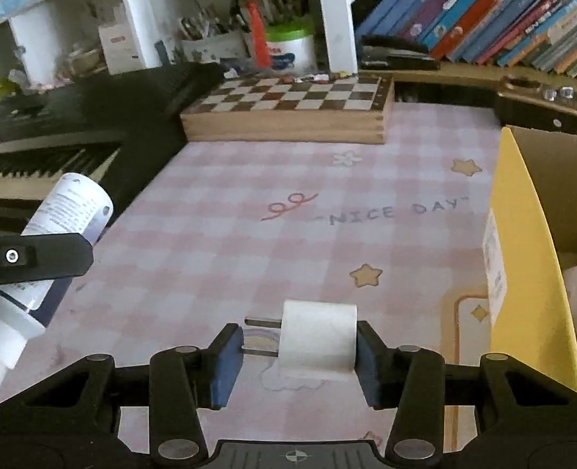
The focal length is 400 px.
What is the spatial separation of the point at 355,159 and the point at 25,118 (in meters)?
0.737

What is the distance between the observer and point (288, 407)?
0.800 feet

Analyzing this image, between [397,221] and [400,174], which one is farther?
[400,174]

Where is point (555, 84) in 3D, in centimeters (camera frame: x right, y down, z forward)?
(41.7, -23.7, 49.9)

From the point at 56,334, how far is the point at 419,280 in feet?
1.057

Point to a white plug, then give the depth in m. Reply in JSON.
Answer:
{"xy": [318, 342], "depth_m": 0.124}

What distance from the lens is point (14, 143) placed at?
662 millimetres

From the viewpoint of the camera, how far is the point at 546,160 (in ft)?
0.813

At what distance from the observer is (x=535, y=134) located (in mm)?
240

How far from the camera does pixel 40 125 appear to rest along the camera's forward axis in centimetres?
67.5

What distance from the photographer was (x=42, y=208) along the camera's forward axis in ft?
0.511

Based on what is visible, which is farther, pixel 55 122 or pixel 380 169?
pixel 55 122

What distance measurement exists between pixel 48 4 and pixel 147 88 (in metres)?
0.563

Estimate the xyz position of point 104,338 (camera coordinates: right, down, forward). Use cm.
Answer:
(-15.6, 8.8, 30.8)

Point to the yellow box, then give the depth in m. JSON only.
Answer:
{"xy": [521, 250], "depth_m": 0.202}

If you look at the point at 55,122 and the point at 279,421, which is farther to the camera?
the point at 55,122

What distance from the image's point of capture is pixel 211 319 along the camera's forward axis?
31.0cm

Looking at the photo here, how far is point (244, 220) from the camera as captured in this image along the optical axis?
0.402 m

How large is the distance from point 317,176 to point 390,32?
329mm
